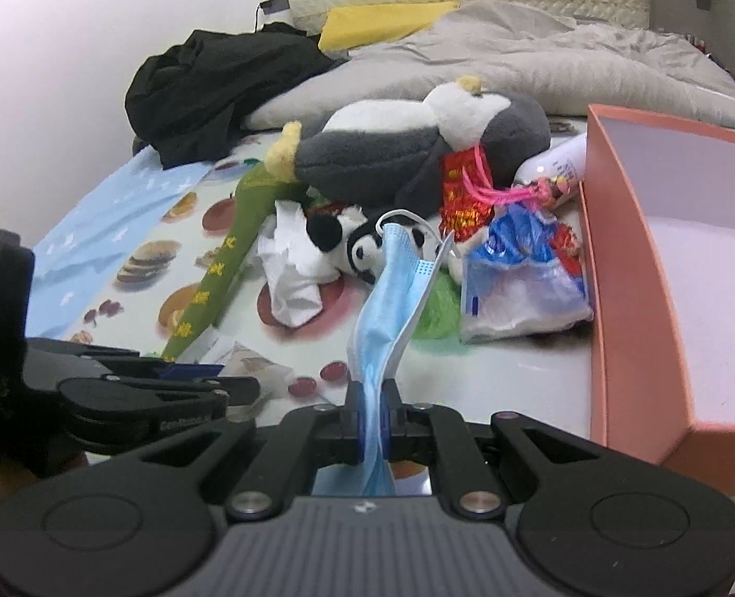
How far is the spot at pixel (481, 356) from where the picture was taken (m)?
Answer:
0.27 metres, roughly.
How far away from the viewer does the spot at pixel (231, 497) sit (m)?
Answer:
Maybe 0.06 metres.
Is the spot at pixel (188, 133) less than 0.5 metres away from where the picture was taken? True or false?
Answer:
false
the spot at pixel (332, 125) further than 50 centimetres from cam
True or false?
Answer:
false
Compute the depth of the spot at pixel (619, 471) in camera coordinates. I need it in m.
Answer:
Depth: 0.06 metres.
